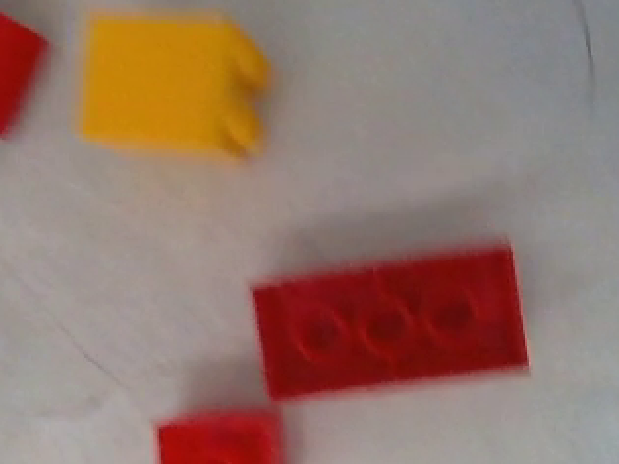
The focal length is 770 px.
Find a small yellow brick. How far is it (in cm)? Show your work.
Location: (175, 81)
Endpoints: (85, 75), (265, 88)
Size in the image = sqrt((265 - 85)**2 + (88 - 75)**2) = 180 px
True size ~ 4.8 cm
Distance = focal length * true size / size in the image = 770 * 4.8 / 180 = 20.5 cm
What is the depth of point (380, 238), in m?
0.21
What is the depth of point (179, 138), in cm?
19.1
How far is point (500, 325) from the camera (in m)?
0.18
